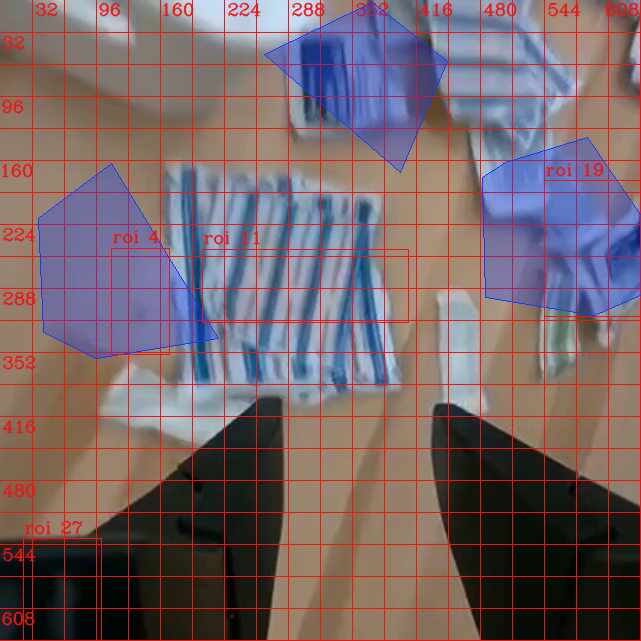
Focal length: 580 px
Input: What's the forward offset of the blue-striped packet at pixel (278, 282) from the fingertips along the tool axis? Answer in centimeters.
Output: around 12.0 centimetres
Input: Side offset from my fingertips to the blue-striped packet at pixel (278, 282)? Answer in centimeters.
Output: 2.4 centimetres left
